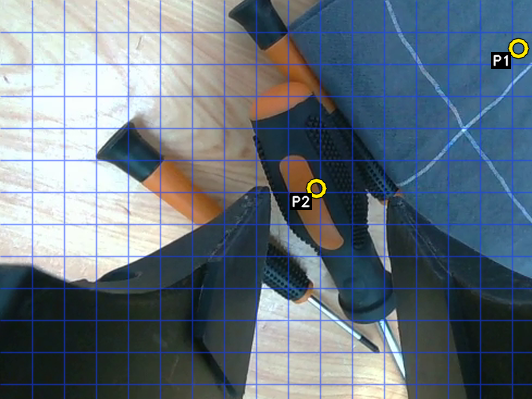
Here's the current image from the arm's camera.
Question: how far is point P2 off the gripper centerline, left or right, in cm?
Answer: Left 0.3 centimeters.

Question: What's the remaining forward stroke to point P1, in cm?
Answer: 5.3 centimeters.

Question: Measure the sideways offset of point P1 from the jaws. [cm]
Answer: Right 7.2 centimeters.

